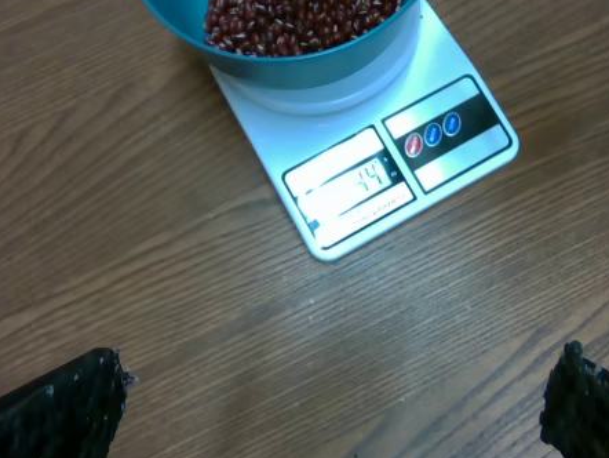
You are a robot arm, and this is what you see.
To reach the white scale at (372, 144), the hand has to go right.
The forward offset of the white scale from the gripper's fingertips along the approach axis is 0.20 m.
